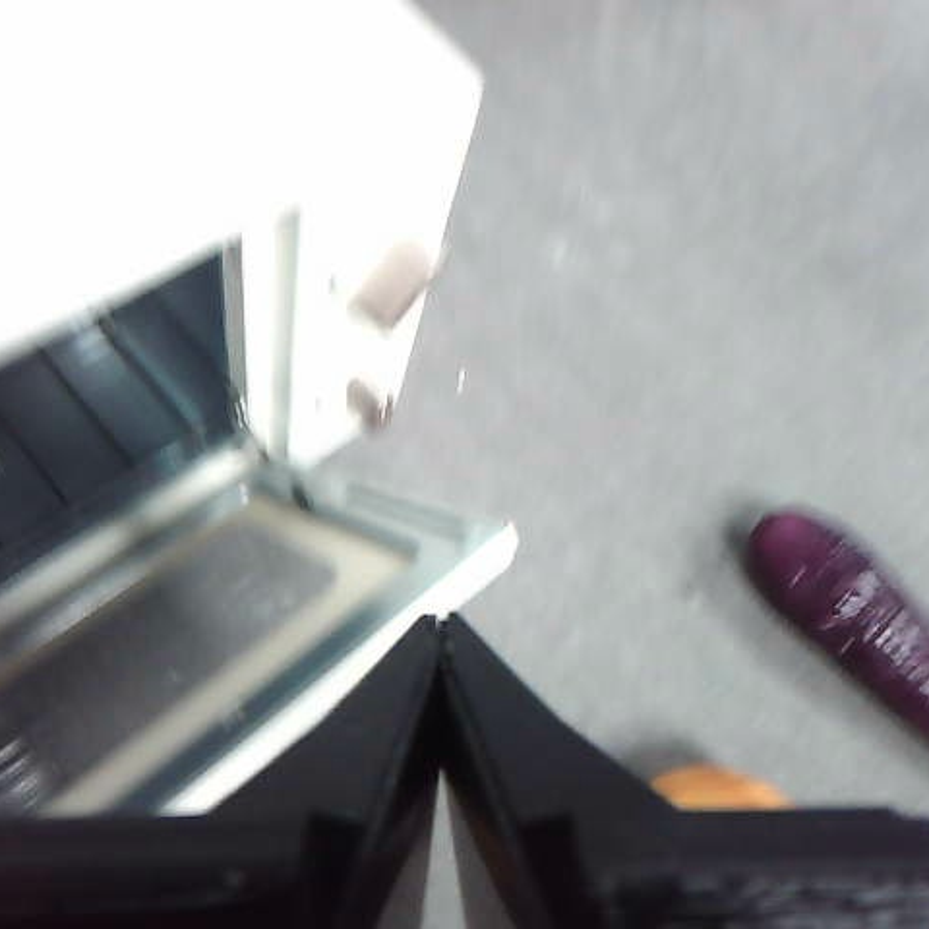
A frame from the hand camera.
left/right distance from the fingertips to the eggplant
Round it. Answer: right 20 cm
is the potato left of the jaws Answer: no
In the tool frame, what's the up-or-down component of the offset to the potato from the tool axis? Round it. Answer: down 16 cm
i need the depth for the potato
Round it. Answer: 34 cm
